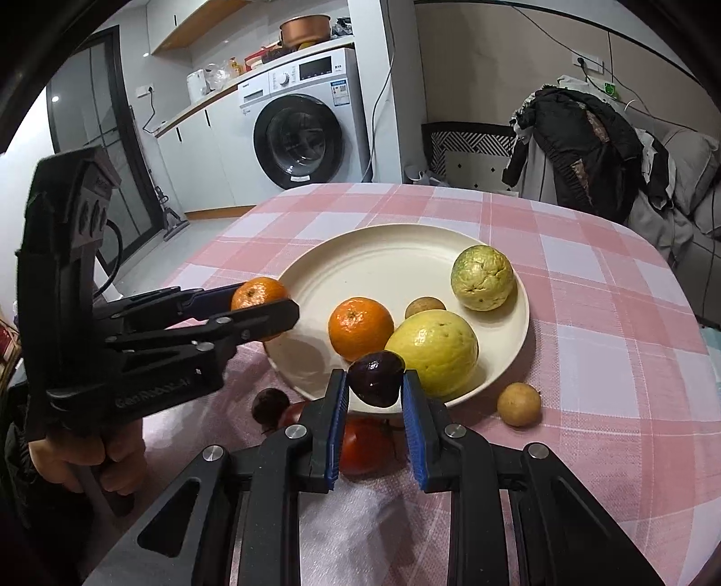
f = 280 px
The 3D distance between the round cream plate at column 386, row 266 and the red tomato at column 364, row 443 comes to 170 mm.
Between the red tomato at column 364, row 443 and the dark purple fruit at column 269, row 403, the more distant from the lens is the dark purple fruit.
In camera coordinates, the pink-and-white checked cloth at column 599, row 288 has a depth of 204 mm.
Between the surface at column 560, row 113 and the surface at column 342, row 355, the distance is 845 mm.
Looking at the round cream plate at column 386, row 266 and the surface at column 244, row 150, the camera sits closer to the round cream plate at column 386, row 266.
In this image, the depth of the small tan round fruit at column 518, row 403 is roughly 128 mm.
The surface at column 439, row 192 sits 385 mm from the camera.
